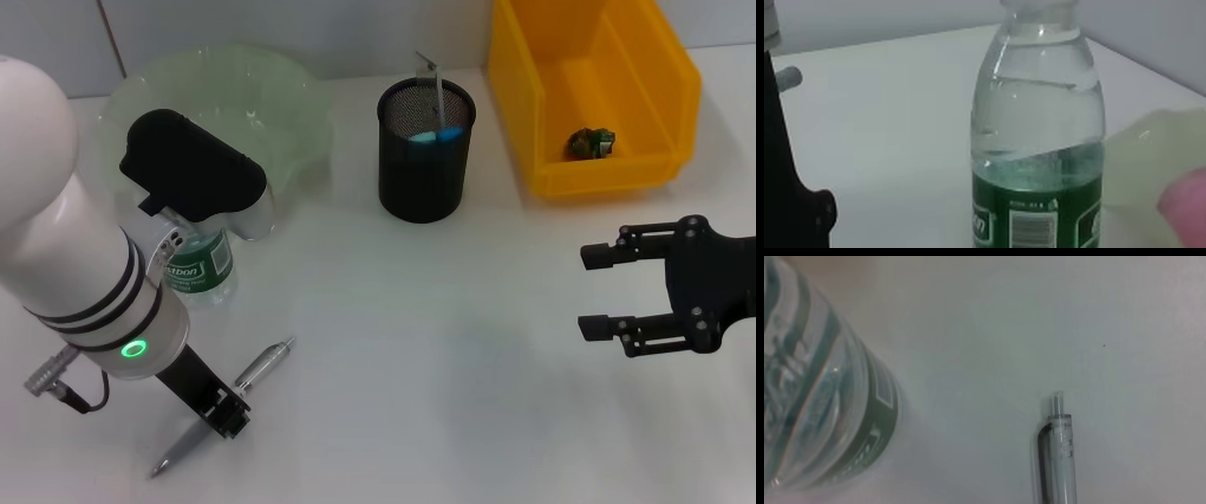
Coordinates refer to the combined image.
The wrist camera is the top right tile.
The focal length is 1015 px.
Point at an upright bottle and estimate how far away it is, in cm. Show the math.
Pixel: (1036, 153)
Opposite edges: (971, 147), (1102, 147)
Span in the image = 1102 − 971 = 131 px
Physical span ≈ 5.7 cm
Depth = focal length × physical span ÷ span in the image = 1015 × 5.7 ÷ 131 = 44.2 cm
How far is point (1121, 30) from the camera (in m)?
0.883
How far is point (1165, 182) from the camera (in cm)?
57.4
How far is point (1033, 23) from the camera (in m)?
0.426
